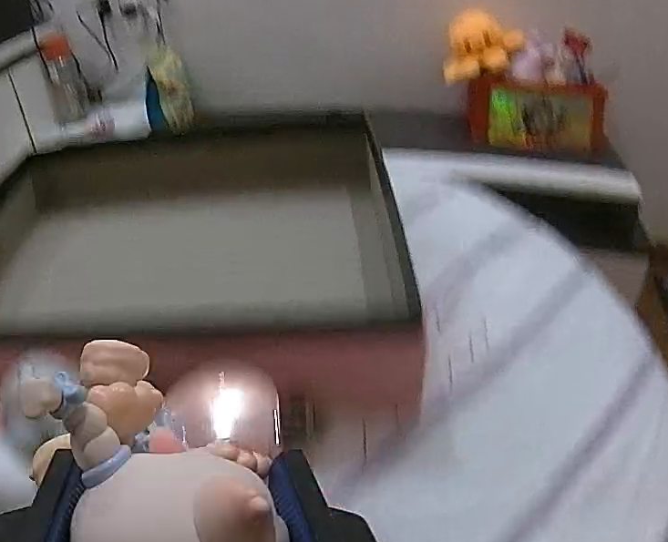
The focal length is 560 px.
The distance from the camera to the point at [564, 326] is 298 mm.
The distance from the camera to the point at [501, 215] is 390 mm.
The distance from the camera to the point at [434, 125] is 1328 mm.
The distance from the camera to the point at [77, 130] is 1303 mm.
The distance from the camera to the point at [182, 486] is 82 mm.
The distance from the camera to the point at [497, 469] is 227 mm.
Seen from the camera, the point at [538, 128] lies at a depth of 1194 mm.
